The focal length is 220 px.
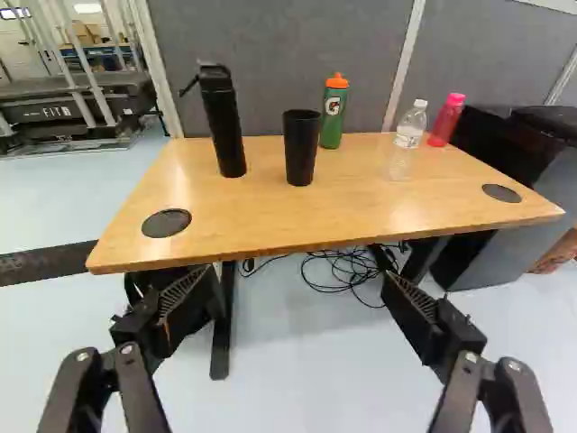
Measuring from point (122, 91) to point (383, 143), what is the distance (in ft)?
8.95

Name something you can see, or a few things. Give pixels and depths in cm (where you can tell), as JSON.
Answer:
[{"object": "green bottle", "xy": [333, 118], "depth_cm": 69.7}, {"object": "taller black flask", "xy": [224, 126], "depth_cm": 50.3}, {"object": "grey partition", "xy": [280, 54], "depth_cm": 71.8}, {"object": "clear bottle", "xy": [407, 145]}, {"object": "pink bottle", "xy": [446, 120], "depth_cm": 74.5}, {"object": "wooden table", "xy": [271, 217], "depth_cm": 46.9}]

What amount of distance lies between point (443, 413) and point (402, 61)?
1049 millimetres

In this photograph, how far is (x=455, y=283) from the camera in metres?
1.05

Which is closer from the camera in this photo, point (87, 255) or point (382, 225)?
point (382, 225)

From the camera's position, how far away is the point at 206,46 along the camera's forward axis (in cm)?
67.0

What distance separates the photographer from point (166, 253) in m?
0.38

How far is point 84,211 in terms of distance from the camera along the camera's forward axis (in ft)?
5.26

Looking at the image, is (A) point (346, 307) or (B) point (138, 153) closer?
(A) point (346, 307)

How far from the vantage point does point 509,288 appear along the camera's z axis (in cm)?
113.6

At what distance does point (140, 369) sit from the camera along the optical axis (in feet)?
0.31

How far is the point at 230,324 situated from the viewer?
967 mm

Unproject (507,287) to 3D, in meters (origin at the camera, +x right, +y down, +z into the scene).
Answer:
(1.151, 0.338, 1.140)

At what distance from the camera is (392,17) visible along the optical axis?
70.3 cm

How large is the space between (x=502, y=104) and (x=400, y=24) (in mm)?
665

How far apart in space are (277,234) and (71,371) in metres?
0.35

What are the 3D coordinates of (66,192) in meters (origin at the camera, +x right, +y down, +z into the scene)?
(-1.957, -0.278, 1.783)

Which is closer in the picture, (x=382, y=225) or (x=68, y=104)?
(x=382, y=225)
